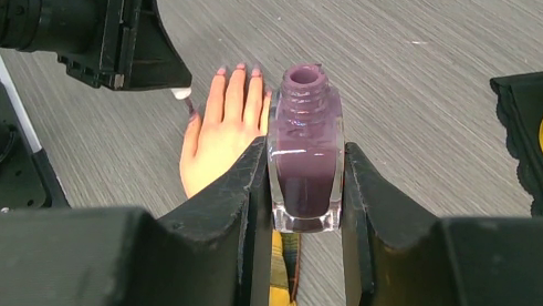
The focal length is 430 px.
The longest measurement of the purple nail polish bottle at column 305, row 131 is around 4.8 cm.
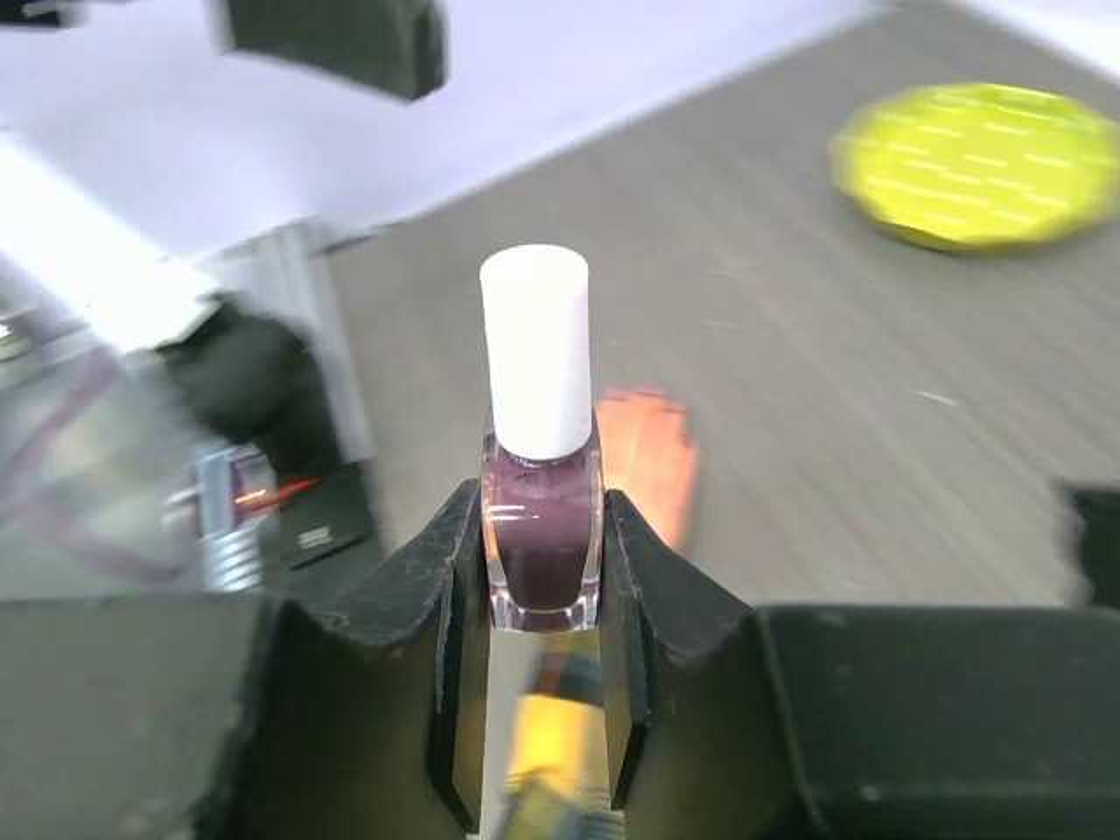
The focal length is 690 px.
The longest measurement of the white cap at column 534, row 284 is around 3.3 cm.
